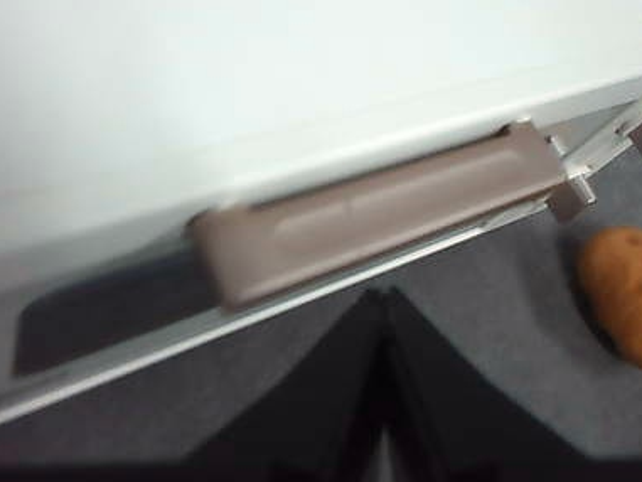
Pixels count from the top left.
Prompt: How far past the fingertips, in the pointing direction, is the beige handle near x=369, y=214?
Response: 4.2 inches ahead.

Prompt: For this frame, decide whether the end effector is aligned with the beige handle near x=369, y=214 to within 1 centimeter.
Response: no

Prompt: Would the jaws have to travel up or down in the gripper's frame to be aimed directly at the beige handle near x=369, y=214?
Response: Move the gripper down.

